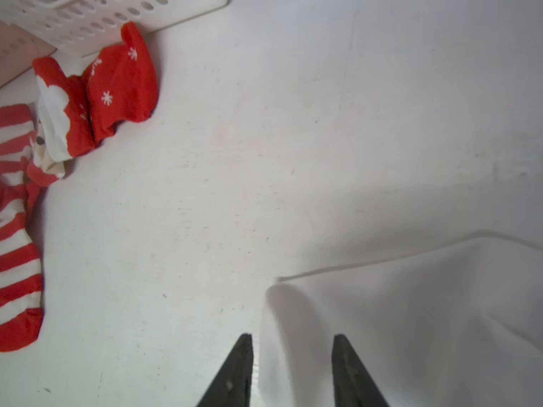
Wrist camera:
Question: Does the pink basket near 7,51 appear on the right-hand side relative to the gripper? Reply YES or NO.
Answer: NO

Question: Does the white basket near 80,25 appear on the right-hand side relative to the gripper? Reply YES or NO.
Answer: NO

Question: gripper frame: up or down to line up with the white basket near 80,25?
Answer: up

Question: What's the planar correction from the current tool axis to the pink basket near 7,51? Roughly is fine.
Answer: left: 31 cm, up: 12 cm

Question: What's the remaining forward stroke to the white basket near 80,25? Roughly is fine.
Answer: ~18 cm

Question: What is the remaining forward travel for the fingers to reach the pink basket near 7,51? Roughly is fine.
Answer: ~24 cm

